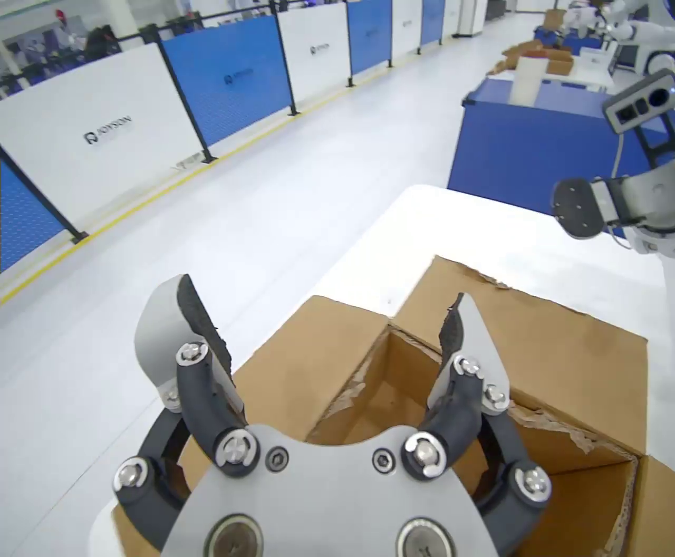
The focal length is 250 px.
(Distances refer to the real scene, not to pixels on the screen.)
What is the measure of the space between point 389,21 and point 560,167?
5187mm

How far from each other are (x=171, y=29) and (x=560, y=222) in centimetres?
314.0

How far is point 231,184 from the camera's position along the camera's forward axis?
2256mm

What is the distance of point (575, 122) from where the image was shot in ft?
2.079

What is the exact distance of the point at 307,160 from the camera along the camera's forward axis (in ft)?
7.843

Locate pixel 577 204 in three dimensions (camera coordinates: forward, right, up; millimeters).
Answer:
(228, 242, 77)

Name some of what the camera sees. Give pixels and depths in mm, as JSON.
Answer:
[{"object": "worktop", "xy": [448, 222], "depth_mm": 622}, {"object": "box", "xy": [553, 343], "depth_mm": 246}]

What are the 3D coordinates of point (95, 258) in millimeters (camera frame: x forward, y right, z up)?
(1794, -1731, 189)

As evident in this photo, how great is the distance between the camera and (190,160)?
2562 mm

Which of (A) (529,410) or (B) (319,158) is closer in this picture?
(A) (529,410)

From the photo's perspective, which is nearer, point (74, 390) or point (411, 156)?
point (74, 390)

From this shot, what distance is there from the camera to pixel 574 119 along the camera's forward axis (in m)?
0.633

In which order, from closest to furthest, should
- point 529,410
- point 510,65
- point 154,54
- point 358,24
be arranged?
point 529,410, point 510,65, point 154,54, point 358,24

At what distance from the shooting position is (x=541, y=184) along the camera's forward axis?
0.776m

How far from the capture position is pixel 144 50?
1.854 m

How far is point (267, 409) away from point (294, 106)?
392.5cm

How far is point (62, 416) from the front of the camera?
1065 mm

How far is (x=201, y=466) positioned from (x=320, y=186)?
2.090 m
